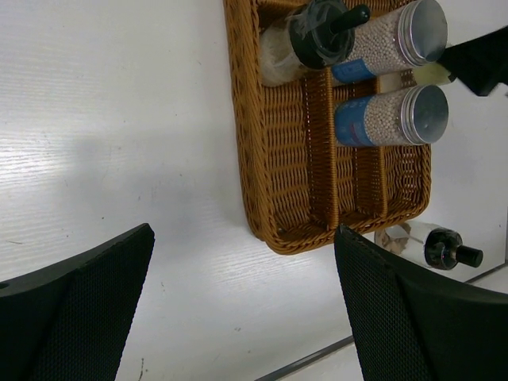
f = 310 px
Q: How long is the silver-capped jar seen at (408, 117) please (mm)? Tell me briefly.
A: I'd guess 118 mm.
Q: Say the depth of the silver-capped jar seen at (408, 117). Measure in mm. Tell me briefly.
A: About 294 mm.
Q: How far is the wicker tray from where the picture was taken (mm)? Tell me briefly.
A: Looks like 424 mm.
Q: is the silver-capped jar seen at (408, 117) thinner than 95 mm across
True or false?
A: True.
